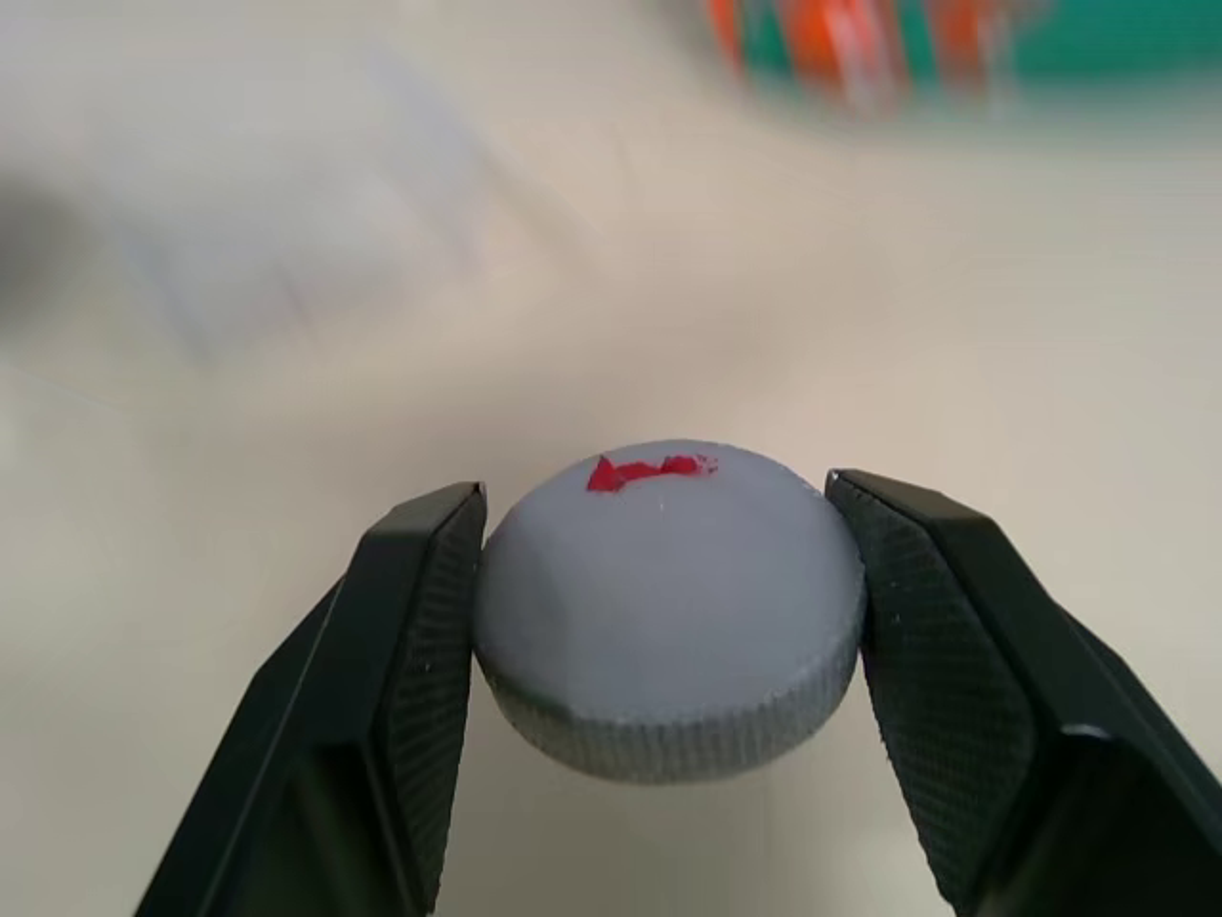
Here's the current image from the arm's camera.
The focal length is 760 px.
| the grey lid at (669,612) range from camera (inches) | 3 |
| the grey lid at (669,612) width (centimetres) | 4 |
